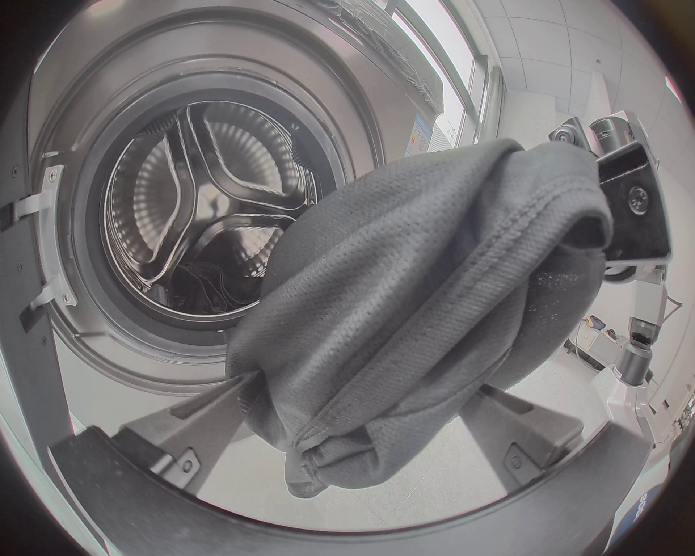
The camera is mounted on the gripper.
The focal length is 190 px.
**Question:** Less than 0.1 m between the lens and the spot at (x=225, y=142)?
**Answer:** no

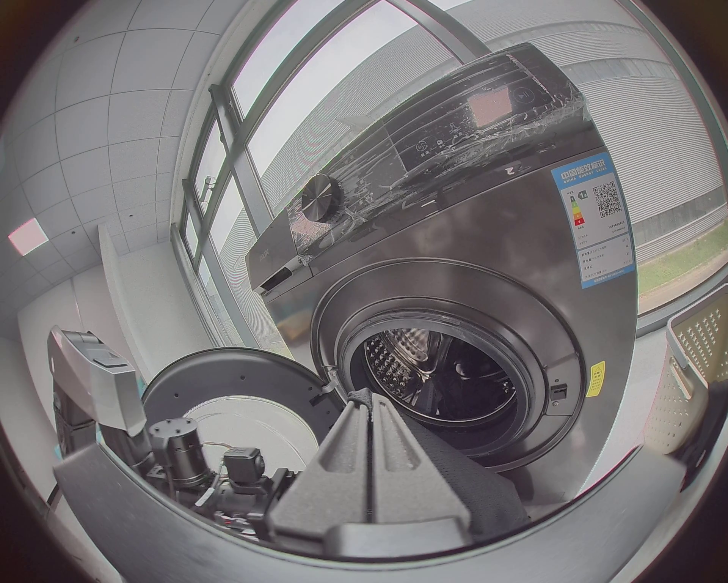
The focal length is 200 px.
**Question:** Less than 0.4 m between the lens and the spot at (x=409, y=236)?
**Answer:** yes

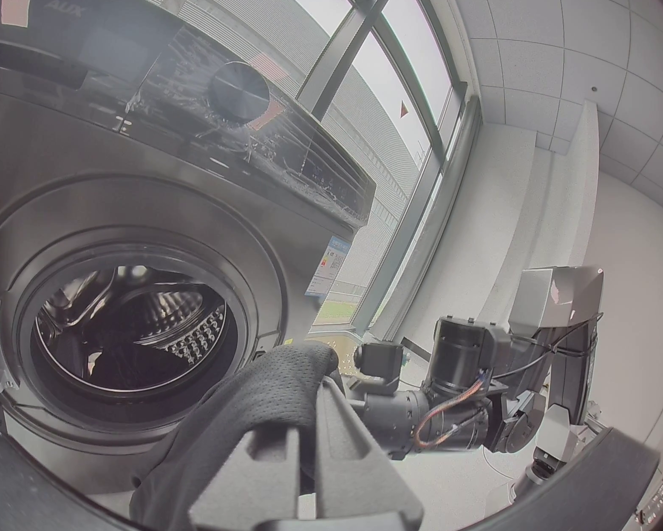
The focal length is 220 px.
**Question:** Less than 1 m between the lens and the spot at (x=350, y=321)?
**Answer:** no

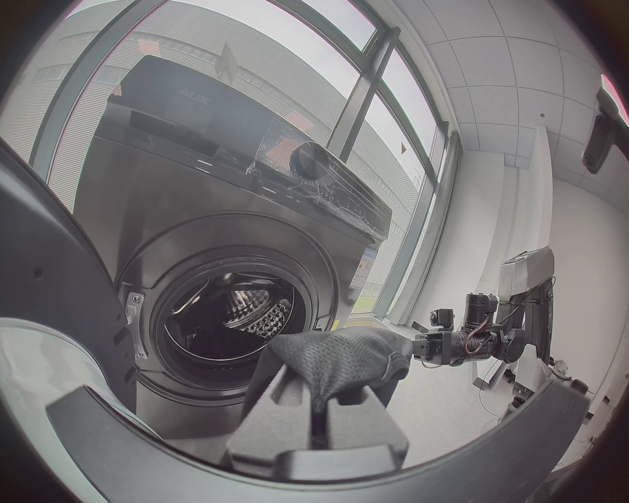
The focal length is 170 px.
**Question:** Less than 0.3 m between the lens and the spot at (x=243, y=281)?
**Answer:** no

